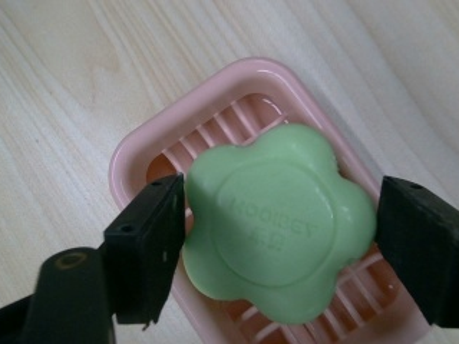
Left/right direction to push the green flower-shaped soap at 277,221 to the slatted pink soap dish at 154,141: left.
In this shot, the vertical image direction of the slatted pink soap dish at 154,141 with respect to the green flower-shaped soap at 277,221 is up.
